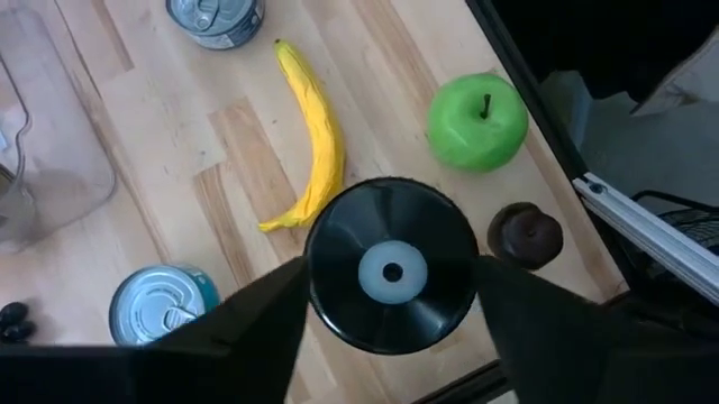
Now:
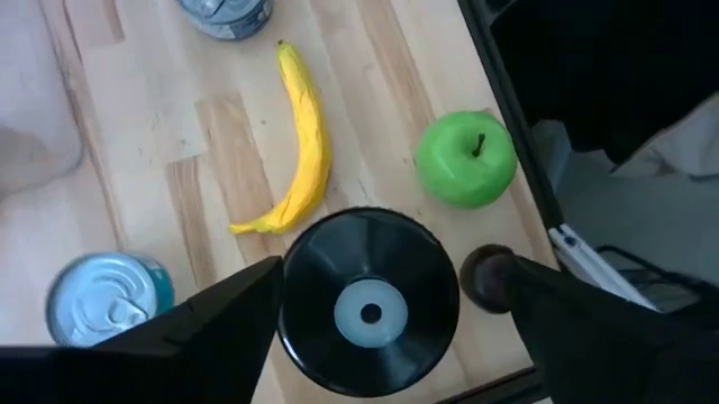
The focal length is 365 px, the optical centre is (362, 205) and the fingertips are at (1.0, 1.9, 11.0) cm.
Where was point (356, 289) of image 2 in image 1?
[376, 251]
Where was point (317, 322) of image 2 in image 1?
[347, 289]
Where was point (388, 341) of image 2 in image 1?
[413, 295]
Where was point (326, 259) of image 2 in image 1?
[346, 230]
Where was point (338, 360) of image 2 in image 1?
[371, 322]
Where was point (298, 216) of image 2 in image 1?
[320, 205]
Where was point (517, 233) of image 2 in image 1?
[540, 189]
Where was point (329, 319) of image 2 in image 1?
[356, 283]
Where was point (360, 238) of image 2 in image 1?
[375, 207]
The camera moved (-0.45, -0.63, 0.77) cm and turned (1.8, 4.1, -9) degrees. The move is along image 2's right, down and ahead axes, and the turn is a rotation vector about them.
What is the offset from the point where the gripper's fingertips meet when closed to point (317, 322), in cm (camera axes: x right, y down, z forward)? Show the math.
Match in image 1: (347, 289)
Lens distortion: small
Corrected for the turn = (347, 289) rotated by (-1.8, -4.1, 9) degrees = (307, 296)
Parallax in y = 296 - 322 = -26 px
Pixels from centre = 296 - 205 = 91 px
Depth = (focal length * move down - pixels from centre * move ahead) / parallax = (365 * (-0.63) - 91 * 0.77) / (-26) = (-229.95 - 70.07) / (-26) = -300.02 / (-26) = 11.5 cm
Right of the camera = (x - centre x) * depth / focal length = (317 - 362) * 11.5 / 365 = -1.4 cm
Down from the camera = (y - centre y) * depth / focal length = (322 - 205) * 11.5 / 365 = 3.7 cm
Offset = (right, down, depth) - fingertips = (-1.4, 3.7, 11.5) - (1.0, 1.9, 11.0) = (-2.4, 1.8, 0.5) cm
Between the fingers? no
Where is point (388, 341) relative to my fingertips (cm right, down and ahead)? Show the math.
Match in image 1: (413, 295)
Lens distortion: small
Corrected for the turn = (413, 295) rotated by (-1.8, -4.1, 9) degrees = (371, 312)
Parallax in y = 312 - 341 = -29 px
Pixels from centre = 312 - 205 = 107 px
Depth = (focal length * move down - pixels from centre * move ahead) / parallax = (365 * (-0.63) - 107 * 0.77) / (-29) = (-229.95 - 82.39) / (-29) = -312.34 / (-29) = 10.8 cm
Right of the camera = (x - centre x) * depth / focal length = (388 - 362) * 10.8 / 365 = 0.8 cm
Down from the camera = (y - centre y) * depth / focal length = (341 - 205) * 10.8 / 365 = 4.0 cm
Offset = (right, down, depth) - fingertips = (0.8, 4.0, 10.8) - (1.0, 1.9, 11.0) = (-0.2, 2.1, -0.2) cm
Between the fingers? no
